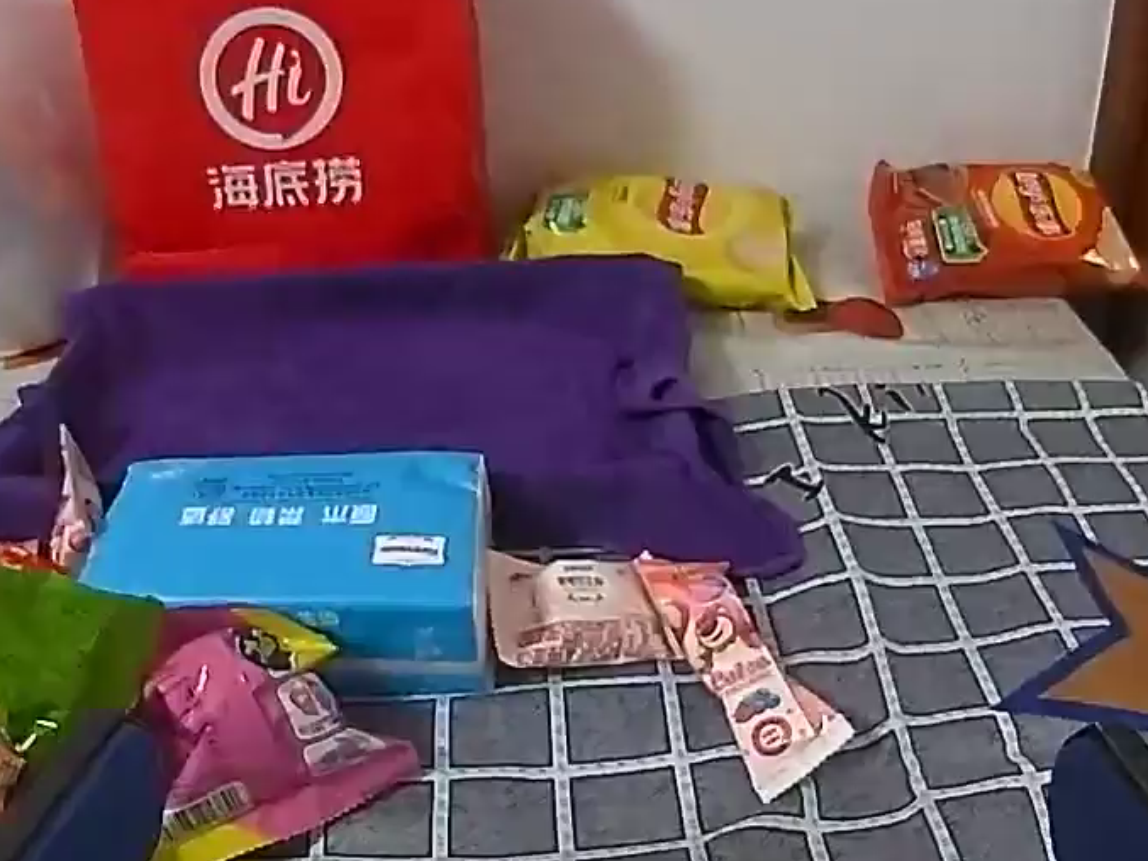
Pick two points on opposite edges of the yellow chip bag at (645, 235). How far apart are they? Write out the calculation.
True size: about 16.6 cm
Edge pixels: (525, 221), (794, 254)
Apparent size = sqrt((794 - 525)^2 + (254 - 221)^2) = 271 px
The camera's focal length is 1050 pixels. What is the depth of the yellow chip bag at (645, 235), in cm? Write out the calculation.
Distance from the camera = focal length * true size / apparent size = 1050 * 16.6 / 271 = 64.3 cm
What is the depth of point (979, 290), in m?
0.650
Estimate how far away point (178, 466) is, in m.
0.405
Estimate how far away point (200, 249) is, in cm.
60.1
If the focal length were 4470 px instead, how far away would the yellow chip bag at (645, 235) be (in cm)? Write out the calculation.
Distance from the camera = focal length * true size / apparent size = 4470 * 16.6 / 271 = 273.8 cm
